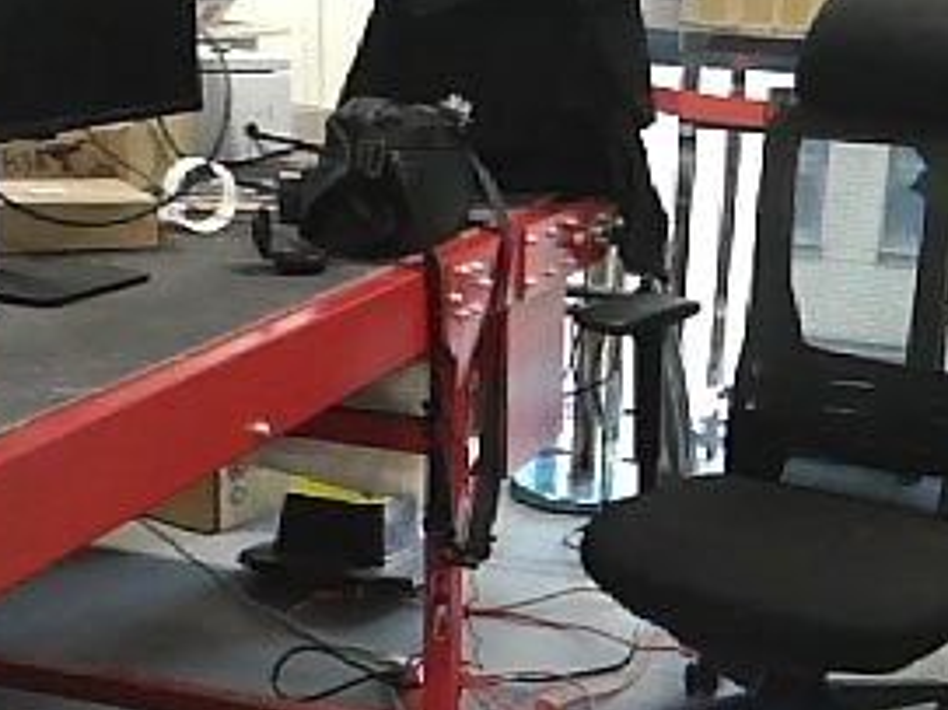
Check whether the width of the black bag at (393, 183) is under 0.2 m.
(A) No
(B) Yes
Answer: B
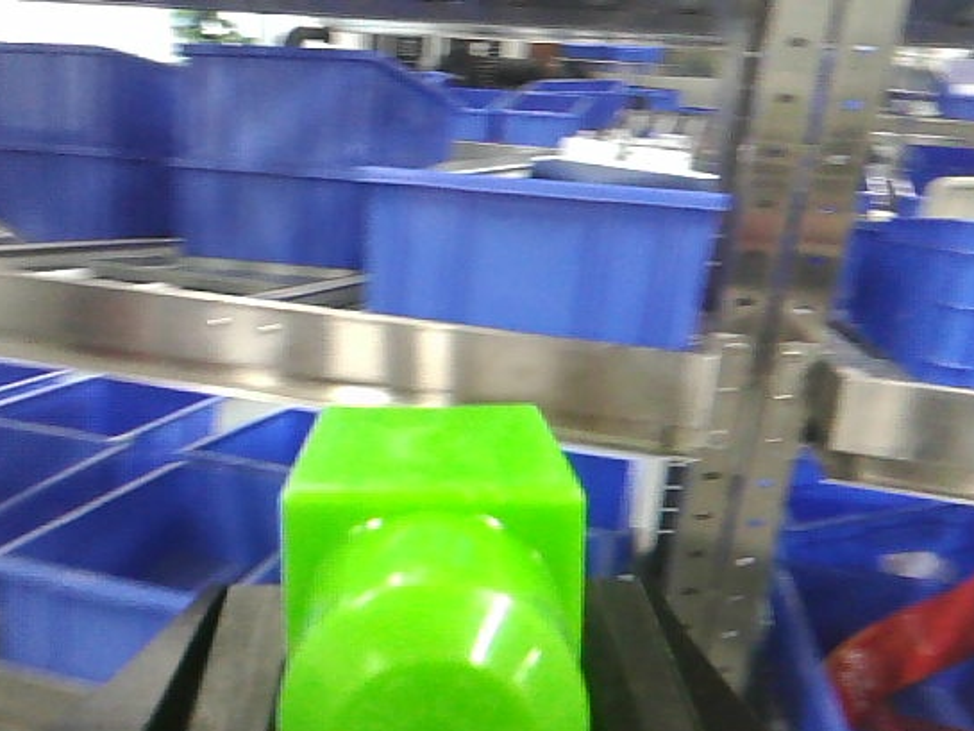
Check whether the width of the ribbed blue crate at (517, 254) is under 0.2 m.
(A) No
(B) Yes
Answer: B
